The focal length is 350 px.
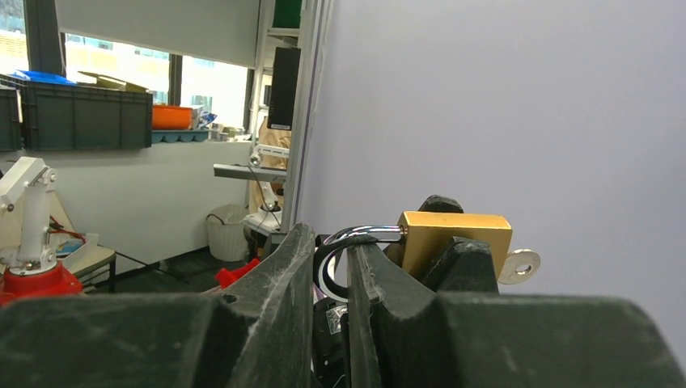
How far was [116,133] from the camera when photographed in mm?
2019

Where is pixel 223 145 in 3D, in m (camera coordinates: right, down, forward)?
(-0.936, -0.373, 2.799)

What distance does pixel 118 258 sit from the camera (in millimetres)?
2255

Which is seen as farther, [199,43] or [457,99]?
[199,43]

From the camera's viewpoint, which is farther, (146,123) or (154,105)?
(154,105)

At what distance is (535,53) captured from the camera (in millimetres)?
482

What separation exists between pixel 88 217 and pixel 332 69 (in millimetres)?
2071

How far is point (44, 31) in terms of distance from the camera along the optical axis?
1904mm

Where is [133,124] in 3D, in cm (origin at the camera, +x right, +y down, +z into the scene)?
(-123.8, -40.9, 207.7)

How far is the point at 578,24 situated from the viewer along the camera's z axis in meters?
0.449

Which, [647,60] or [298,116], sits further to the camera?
[298,116]

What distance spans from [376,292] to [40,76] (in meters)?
2.430

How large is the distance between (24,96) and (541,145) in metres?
2.190

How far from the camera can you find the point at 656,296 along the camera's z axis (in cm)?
45.9

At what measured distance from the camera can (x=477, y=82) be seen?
53.1 cm

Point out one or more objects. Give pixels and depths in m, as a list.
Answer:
- chrome shackle (361, 236): 0.128 m

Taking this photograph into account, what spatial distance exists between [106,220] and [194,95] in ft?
3.892

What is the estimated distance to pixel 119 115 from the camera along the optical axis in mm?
2000
